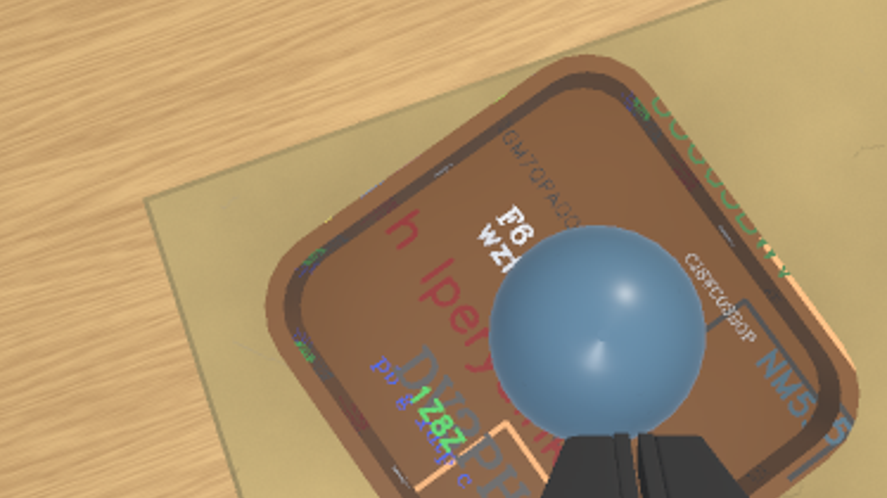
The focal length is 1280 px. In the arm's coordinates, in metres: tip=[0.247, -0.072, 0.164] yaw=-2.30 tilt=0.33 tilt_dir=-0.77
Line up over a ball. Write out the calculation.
Ball: pixel (596, 333)
Spot straight below the gripper: (577, 377)
Offset right in the picture ≈ 0.005 m
Offset up in the picture ≈ 0.011 m
Picture right, in the arm's axes = (cos(yaw), sin(yaw)) = (cos(-2.30), sin(-2.30)) = (-0.666, -0.746)
Picture up, in the arm's axes = (-sin(yaw), cos(yaw)) = (0.746, -0.666)
Move = offset right × picture right + offset up × picture up = 0.005 × (-0.666, -0.746) + 0.011 × (0.746, -0.666) = (0.005, -0.011) m
New position = tip + move = (0.247, -0.072) + (0.005, -0.011) = (0.252, -0.083) m
Distance to move = √(0.005² + (-0.011)²) = 0.012 m
Already lined up (within 0.02 m)? 0.012 < 0.02, so yes
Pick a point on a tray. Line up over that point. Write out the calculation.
Tray: pixel (437, 273)
Spot straight below the gripper: (577, 377)
Offset right in the picture ≈ -0.038 m
Offset up in the picture ≈ 0.028 m
Picture right, in the arm's axes = (cos(yaw), sin(yaw)) = (cos(-2.30), sin(-2.30)) = (-0.666, -0.746)
Picture up, in the arm's axes = (-sin(yaw), cos(yaw)) = (0.746, -0.666)
Move = offset right × picture right + offset up × picture up = -0.038 × (-0.666, -0.746) + 0.028 × (0.746, -0.666) = (0.046, 0.010) m
New position = tip + move = (0.247, -0.072) + (0.046, 0.010) = (0.293, -0.062) m
Distance to move = √(0.046² + 0.010²) = 0.047 m
Already lined up (within 0.02 m)? 0.047 ≥ 0.02, so no
